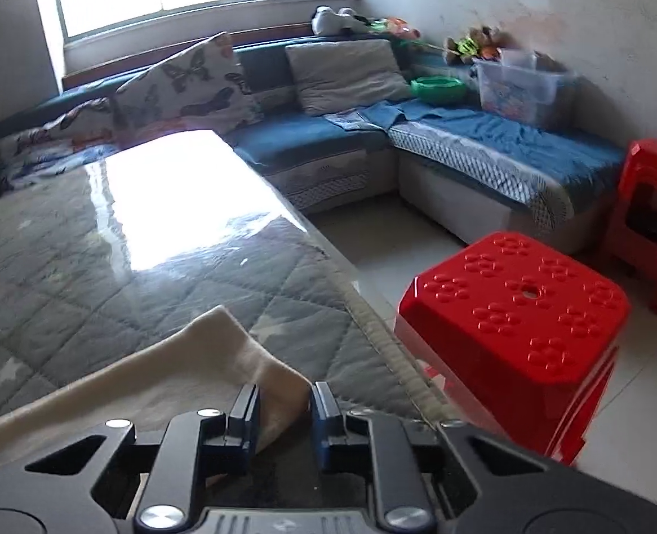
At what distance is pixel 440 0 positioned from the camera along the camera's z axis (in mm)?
1992

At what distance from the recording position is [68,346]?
0.206m

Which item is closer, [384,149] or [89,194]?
[89,194]

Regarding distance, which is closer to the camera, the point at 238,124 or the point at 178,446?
the point at 178,446

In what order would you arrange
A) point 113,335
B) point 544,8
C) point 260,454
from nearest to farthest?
point 260,454, point 113,335, point 544,8

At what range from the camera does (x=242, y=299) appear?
23.2 centimetres

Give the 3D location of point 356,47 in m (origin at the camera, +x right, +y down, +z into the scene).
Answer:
(0.171, -1.167, 2.002)

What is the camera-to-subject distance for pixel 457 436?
0.084 meters

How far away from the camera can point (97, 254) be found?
29.5 cm

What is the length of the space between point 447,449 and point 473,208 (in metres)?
1.376

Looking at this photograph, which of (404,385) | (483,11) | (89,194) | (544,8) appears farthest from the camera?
(483,11)

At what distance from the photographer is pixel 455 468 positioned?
0.074 m

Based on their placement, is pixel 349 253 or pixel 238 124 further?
pixel 238 124

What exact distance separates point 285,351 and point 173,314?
0.075 meters

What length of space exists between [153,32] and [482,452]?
2.857 meters

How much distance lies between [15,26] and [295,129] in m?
1.536

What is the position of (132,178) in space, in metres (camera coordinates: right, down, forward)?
(-0.222, -0.105, 0.436)

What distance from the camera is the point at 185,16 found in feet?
7.361

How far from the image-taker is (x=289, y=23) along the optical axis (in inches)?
100.14

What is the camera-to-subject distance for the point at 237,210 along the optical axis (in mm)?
331

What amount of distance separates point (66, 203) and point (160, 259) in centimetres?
23.2

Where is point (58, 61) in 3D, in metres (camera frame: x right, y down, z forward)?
(-1.415, -1.152, 1.714)

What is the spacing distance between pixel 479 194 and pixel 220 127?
1.177m
